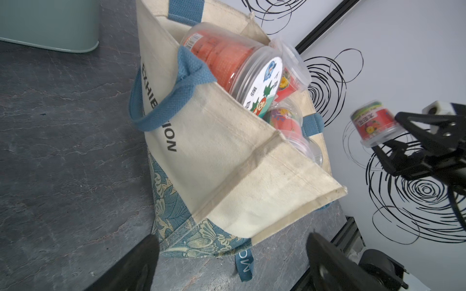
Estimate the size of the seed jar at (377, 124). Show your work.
Actual span ≈ 7.6 cm
Opposite edges: (367, 103), (385, 141)
Apparent span = √((385 - 367)² + (141 - 103)²) = 42 px
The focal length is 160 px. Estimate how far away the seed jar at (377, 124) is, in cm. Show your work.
Distance from the camera = focal length · actual span / apparent span = 160 · 7.6 / 42 = 29.0 cm
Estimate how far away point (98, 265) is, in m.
0.20
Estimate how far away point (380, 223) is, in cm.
59.3
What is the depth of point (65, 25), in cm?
22.2
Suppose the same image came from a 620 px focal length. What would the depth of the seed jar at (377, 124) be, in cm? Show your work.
Distance from the camera = focal length · actual span / apparent span = 620 · 7.6 / 42 = 112.2 cm
